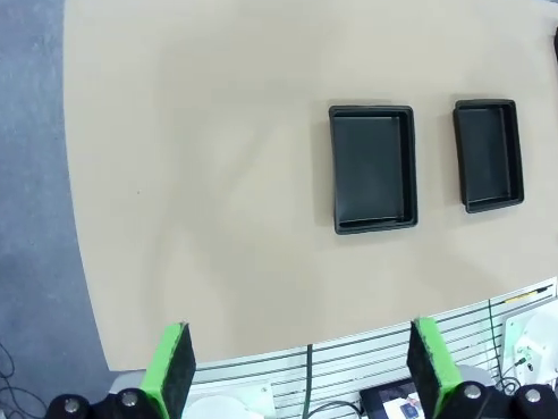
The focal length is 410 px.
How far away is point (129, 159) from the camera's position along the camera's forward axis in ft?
1.845

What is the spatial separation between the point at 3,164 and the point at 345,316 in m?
1.377

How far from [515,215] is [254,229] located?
493 mm

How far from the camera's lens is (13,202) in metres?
1.329

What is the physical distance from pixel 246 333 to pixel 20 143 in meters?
1.230

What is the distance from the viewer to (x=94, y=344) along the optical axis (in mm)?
1441

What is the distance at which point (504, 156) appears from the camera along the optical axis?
66.9cm

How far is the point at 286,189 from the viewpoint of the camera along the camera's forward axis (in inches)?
23.88

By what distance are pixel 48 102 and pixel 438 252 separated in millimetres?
1384

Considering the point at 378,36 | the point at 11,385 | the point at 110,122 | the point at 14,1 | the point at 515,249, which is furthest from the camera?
the point at 11,385

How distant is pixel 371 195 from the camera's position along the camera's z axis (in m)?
0.631

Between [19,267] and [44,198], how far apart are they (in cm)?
29.9

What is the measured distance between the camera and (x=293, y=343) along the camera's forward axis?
2.086ft

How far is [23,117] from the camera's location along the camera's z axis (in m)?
1.300

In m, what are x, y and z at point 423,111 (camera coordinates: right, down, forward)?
(0.238, -0.161, 0.633)

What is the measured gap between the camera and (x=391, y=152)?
2.066 ft

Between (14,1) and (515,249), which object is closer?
(515,249)

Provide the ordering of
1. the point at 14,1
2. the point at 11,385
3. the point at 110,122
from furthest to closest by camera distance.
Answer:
the point at 11,385, the point at 14,1, the point at 110,122

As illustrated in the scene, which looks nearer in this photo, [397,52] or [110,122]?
[110,122]

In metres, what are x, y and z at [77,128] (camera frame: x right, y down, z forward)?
(-0.297, -0.116, 0.543)

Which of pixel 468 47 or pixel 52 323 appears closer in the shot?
pixel 468 47

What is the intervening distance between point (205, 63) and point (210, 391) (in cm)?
60.9

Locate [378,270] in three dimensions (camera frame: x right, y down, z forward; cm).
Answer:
(16.1, 10.0, 64.7)
